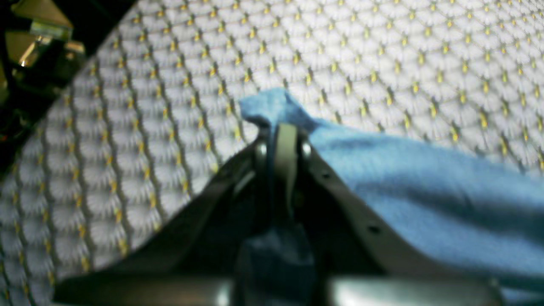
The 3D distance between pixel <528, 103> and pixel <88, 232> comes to 16.3 in.
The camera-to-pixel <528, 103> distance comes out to 8.3 in.
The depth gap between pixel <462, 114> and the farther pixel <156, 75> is 1.6 in.
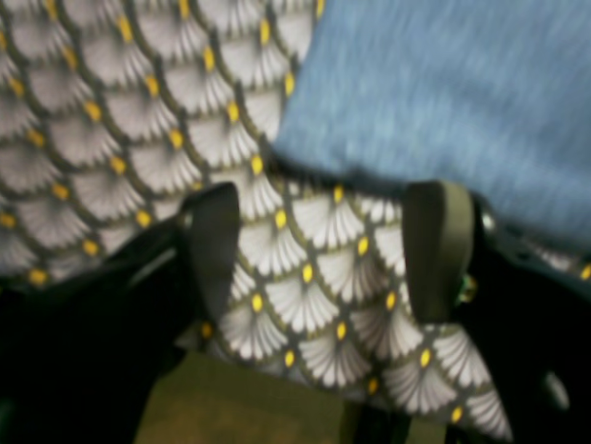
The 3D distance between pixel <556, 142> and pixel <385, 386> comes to 5.3 in.
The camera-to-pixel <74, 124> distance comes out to 6.6 in.
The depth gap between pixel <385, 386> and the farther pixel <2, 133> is 0.9 in.
